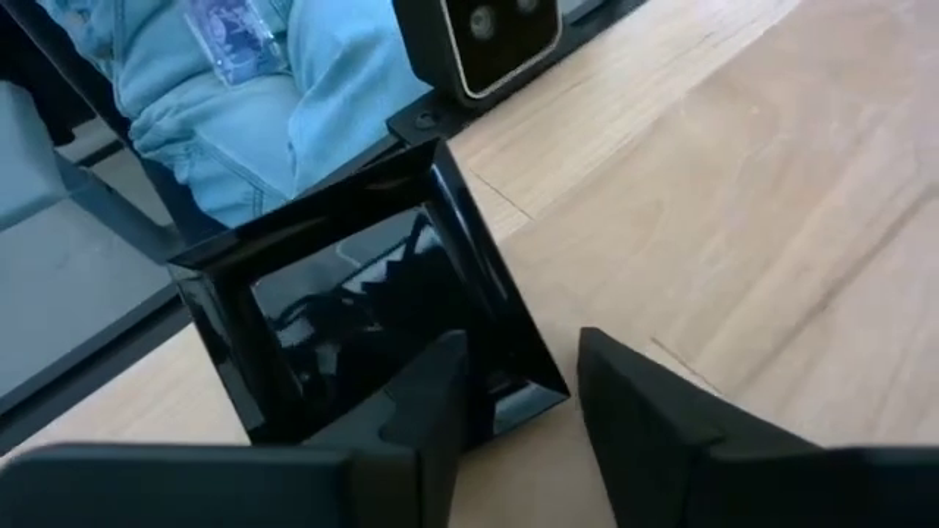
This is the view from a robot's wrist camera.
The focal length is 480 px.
How far off is the glossy black square mini plate at pixel column 367, row 317 from whoever took this picture?
(1) 166 millimeters
(2) 107 millimeters
2

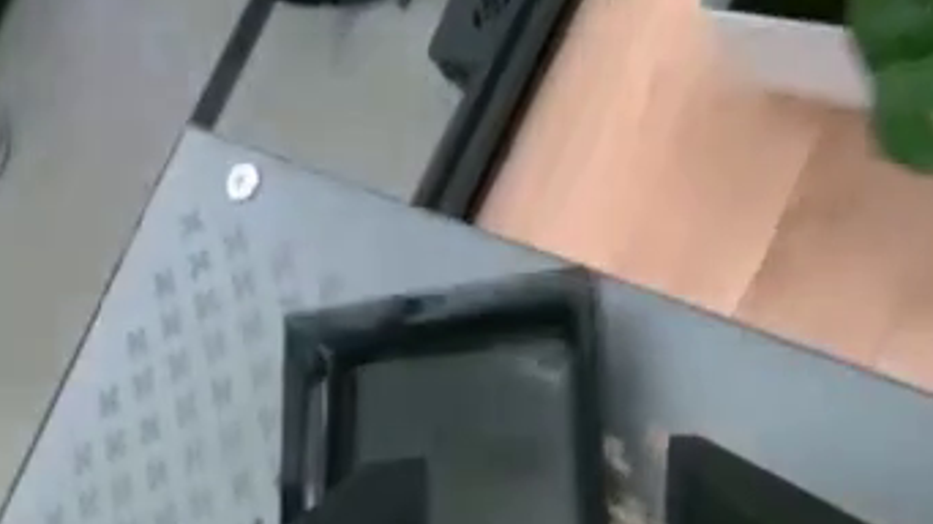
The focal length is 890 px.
How far off is the square black mini plate at pixel column 451, row 470 from whoever took this picture?
(1) 168 millimeters
(2) 73 millimeters
(3) 111 millimeters
1

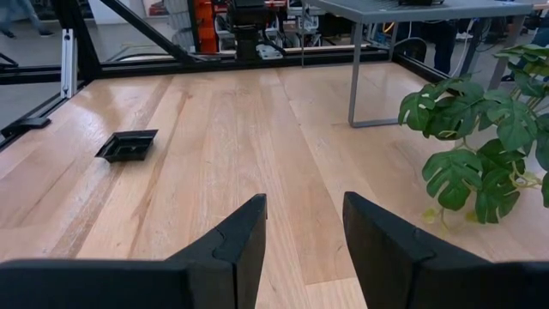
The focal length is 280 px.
How far off is the small green potted plant at pixel column 480, row 147 from whoever took this picture?
(1) 244 millimeters
(2) 419 millimeters
(3) 142 millimeters
(4) 717 millimeters
1

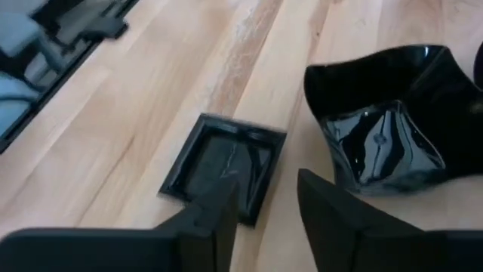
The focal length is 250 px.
How far off is the wavy-edged black plate at pixel column 392, row 143 from whoever took this picture?
(1) 151 millimeters
(2) 225 millimeters
(3) 101 millimeters
(4) 68 millimeters
1

